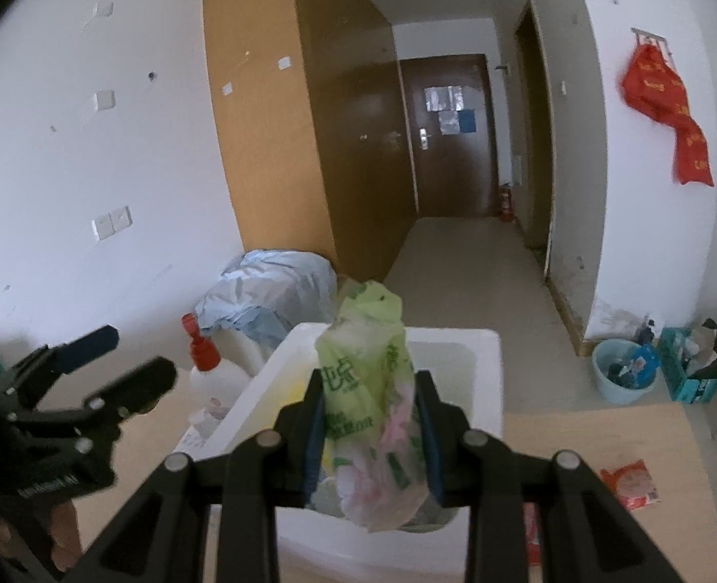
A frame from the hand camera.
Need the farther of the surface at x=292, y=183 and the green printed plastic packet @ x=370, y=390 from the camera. The surface at x=292, y=183, it's more distant.
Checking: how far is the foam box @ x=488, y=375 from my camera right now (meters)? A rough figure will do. Around 0.19 meters.
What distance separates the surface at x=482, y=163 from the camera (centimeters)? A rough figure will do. It's roughly 329 centimeters from the lens.
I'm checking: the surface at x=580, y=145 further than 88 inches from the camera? No.
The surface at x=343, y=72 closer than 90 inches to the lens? Yes.
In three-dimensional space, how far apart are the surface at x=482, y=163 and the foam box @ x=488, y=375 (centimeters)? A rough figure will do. It's about 373 centimeters.
